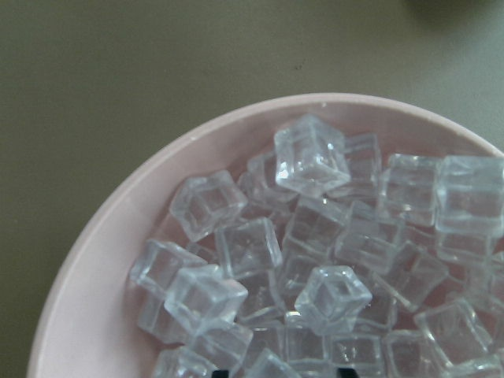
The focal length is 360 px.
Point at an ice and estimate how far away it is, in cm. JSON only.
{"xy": [314, 157], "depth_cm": 13.3}
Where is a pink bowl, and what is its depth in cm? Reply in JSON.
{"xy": [103, 260], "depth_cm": 13.1}
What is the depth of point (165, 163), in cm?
12.4
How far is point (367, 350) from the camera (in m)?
0.169
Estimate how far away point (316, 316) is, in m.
0.163
